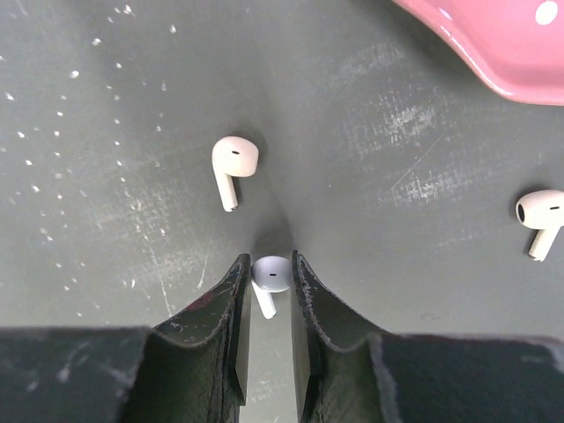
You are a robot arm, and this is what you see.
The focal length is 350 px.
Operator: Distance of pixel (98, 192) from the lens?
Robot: About 0.152 metres.
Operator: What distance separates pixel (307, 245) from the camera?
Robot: Somewhere near 0.154 metres.
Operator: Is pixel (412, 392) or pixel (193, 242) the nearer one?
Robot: pixel (412, 392)
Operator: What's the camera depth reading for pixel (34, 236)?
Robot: I'd estimate 0.162 metres.
